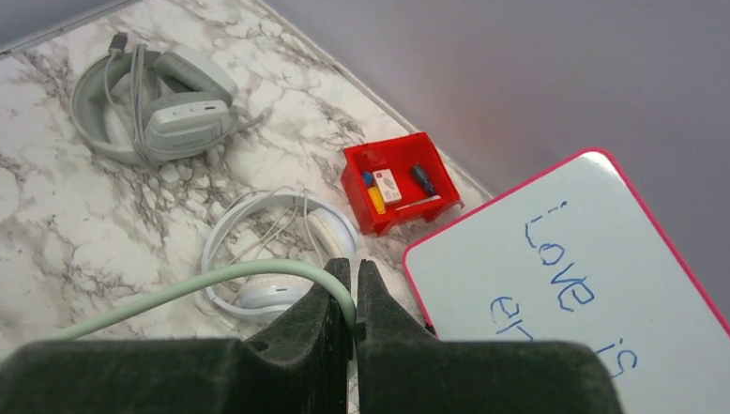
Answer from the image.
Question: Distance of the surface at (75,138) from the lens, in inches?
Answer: 22.3

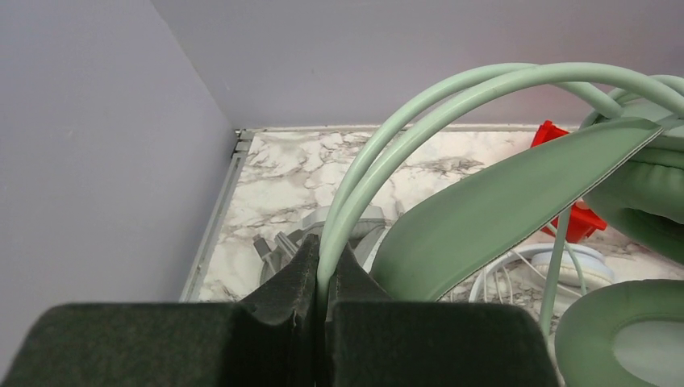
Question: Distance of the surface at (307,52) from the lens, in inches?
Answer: 22.1

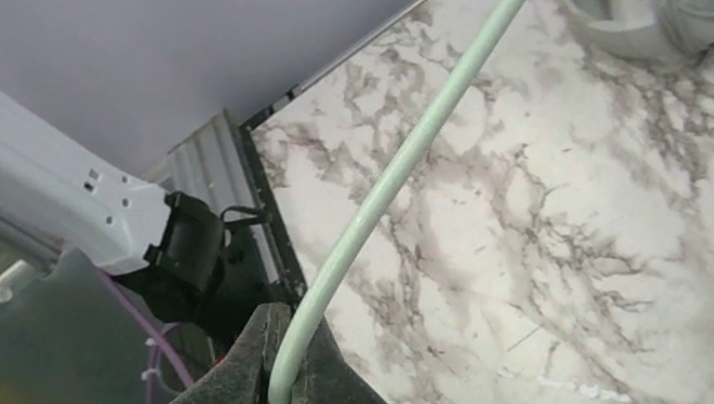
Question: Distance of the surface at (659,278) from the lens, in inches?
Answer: 16.8

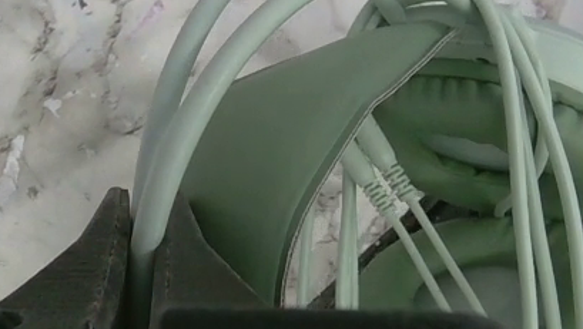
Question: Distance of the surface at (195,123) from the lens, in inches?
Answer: 4.6

